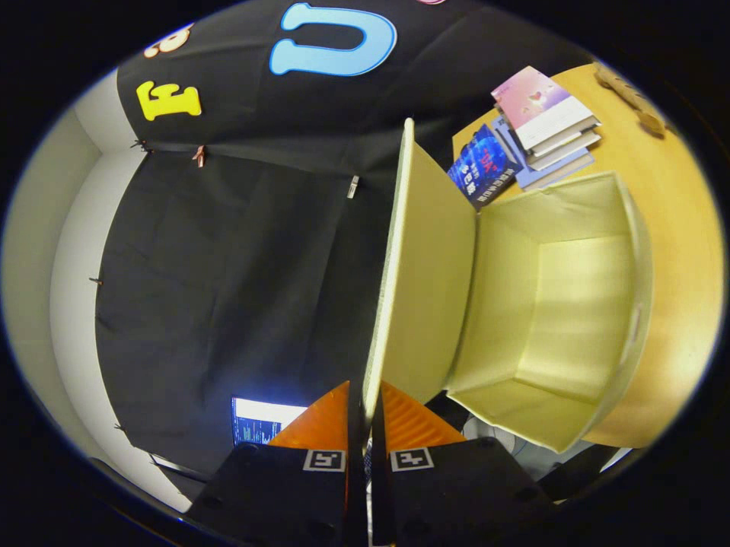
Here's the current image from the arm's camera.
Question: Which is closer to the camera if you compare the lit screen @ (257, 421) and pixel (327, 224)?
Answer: the lit screen @ (257, 421)

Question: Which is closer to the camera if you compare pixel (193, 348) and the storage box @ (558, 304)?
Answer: the storage box @ (558, 304)

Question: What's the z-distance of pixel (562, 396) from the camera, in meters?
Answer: 0.226 m

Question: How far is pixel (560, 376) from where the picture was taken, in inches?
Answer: 9.7 in

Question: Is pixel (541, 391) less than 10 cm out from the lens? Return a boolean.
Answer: false

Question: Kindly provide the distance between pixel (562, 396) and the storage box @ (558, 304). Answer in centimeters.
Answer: 16.2 cm

